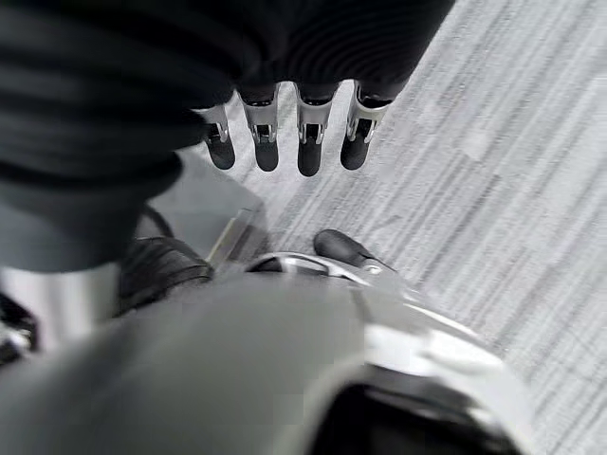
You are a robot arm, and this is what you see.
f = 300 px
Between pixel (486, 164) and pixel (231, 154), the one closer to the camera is pixel (231, 154).
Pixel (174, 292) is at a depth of 23.9 cm.
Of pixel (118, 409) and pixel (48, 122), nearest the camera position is pixel (48, 122).
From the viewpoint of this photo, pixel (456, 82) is 56.4 cm away.
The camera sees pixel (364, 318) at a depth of 16.1 cm.
